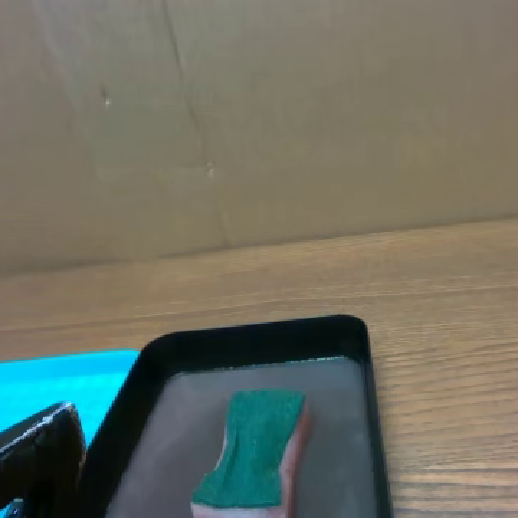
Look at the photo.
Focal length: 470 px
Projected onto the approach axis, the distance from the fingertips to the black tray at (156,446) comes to 17.9 cm.
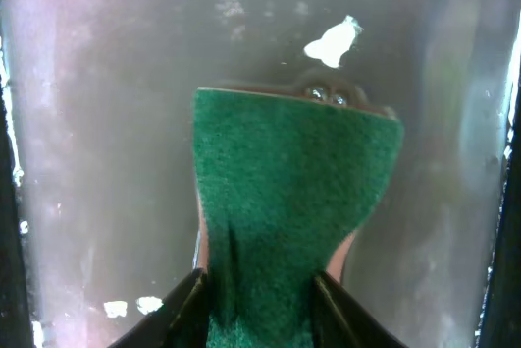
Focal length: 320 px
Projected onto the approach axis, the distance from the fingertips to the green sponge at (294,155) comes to 0.8 cm.
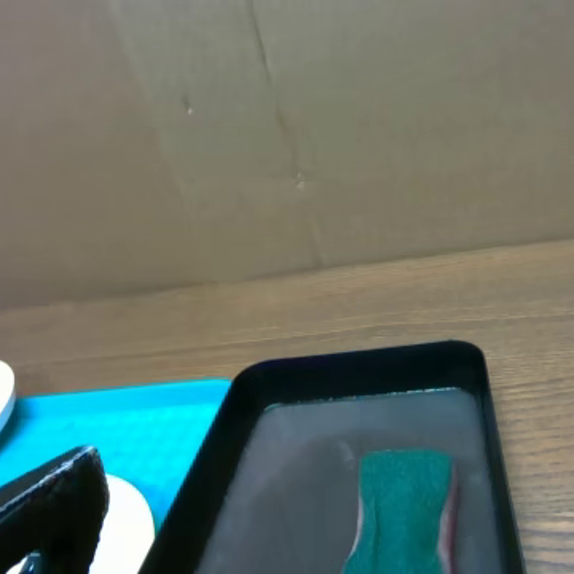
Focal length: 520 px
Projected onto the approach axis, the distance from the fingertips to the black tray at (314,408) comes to 25.5 cm.
